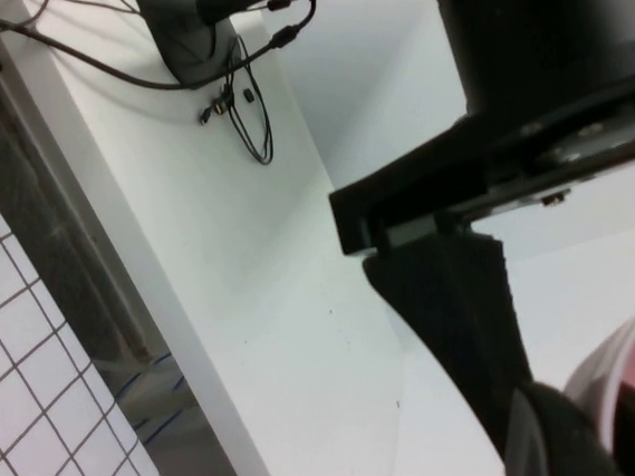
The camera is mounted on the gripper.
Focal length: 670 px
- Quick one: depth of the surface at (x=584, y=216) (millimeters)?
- It's roughly 1099 mm from the lens.
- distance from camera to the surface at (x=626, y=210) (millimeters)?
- Its depth is about 1083 mm.
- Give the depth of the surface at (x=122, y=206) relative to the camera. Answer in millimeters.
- 544 mm or so.
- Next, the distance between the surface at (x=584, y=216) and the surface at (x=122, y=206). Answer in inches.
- roughly 31.8 in
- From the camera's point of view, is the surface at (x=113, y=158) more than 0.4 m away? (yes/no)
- yes
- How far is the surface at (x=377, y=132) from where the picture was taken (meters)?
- Somewhere near 1.104 m.
